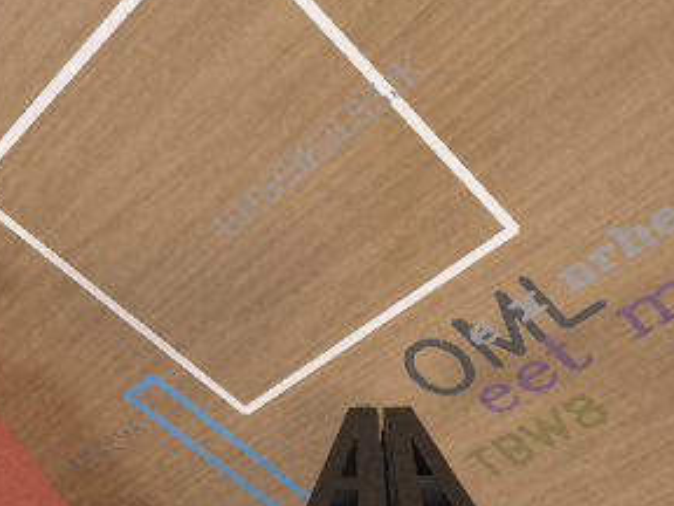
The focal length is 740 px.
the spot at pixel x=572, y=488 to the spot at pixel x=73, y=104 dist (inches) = 5.6
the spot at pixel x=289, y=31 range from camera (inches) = 5.1
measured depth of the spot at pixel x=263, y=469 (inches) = 7.4
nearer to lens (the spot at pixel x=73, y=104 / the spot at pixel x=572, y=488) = spot at pixel x=73, y=104
